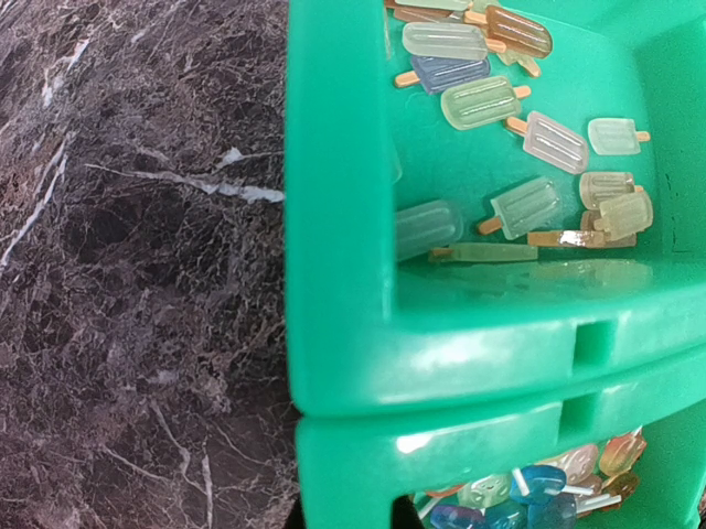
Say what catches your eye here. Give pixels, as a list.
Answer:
- green bin (441, 353)

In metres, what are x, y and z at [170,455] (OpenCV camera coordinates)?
(-0.081, 0.088, 0.148)

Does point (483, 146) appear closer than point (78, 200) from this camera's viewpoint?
Yes

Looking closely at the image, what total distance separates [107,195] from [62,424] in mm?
122

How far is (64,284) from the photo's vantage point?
0.490 ft

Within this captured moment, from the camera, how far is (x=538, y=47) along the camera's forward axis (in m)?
0.109

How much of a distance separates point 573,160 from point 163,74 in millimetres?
180

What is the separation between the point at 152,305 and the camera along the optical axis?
0.489 feet

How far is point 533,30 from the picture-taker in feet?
0.351

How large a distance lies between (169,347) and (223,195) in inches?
2.71

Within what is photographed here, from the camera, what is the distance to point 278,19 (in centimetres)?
15.0

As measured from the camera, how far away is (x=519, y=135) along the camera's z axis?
115 millimetres

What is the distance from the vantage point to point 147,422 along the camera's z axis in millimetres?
148

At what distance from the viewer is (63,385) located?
14.9cm

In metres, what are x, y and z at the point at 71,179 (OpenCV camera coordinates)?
(-0.134, -0.043, 0.150)

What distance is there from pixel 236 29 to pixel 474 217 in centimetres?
13.8

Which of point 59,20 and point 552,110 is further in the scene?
point 59,20
